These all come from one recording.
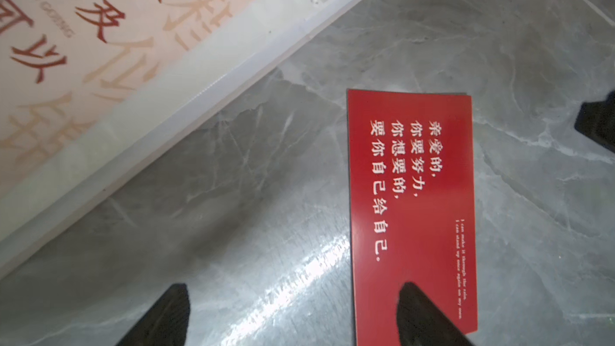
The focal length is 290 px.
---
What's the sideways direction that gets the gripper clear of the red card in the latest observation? Left.
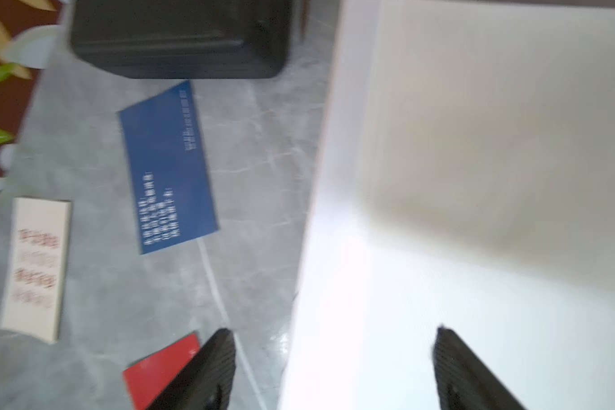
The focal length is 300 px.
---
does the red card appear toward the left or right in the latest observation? Left.
